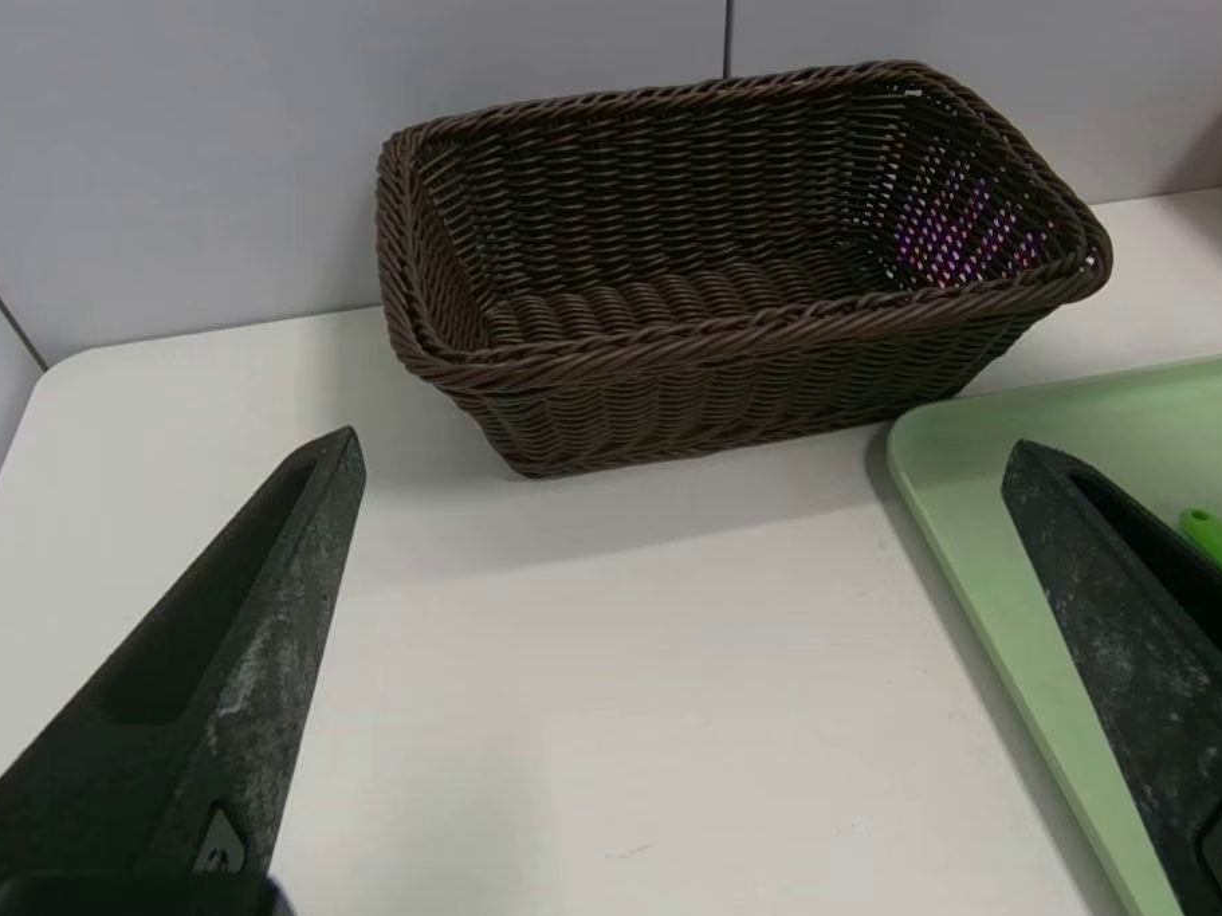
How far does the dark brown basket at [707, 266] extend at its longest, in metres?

0.298 m.

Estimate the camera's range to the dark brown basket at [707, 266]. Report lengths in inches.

19.8 in.

